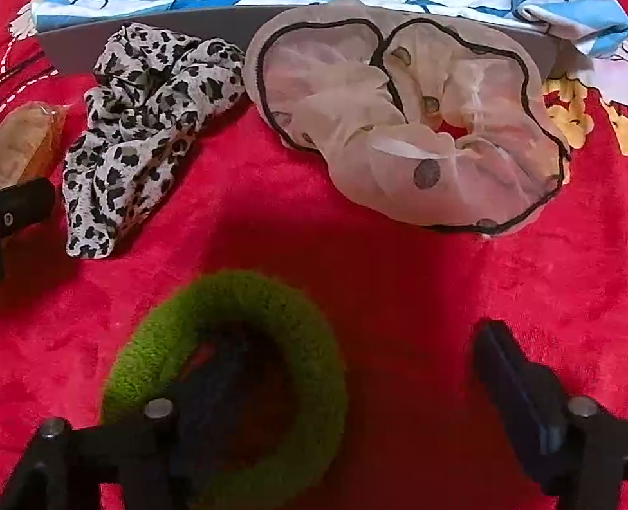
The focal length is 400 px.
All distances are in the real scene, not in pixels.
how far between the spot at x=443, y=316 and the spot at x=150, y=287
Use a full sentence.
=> In the real scene, the spot at x=443, y=316 and the spot at x=150, y=287 are separated by 10.0 centimeters, point to point.
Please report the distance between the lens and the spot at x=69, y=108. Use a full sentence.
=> From the lens, the spot at x=69, y=108 is about 16.5 centimeters away.
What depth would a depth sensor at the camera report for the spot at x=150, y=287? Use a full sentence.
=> Judging by eye, the spot at x=150, y=287 is 13.3 centimeters from the camera.
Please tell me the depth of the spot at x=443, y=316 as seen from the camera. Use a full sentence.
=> Relative to the camera, the spot at x=443, y=316 sits at a depth of 11.6 centimeters.
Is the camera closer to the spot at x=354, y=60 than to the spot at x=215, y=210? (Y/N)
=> Y
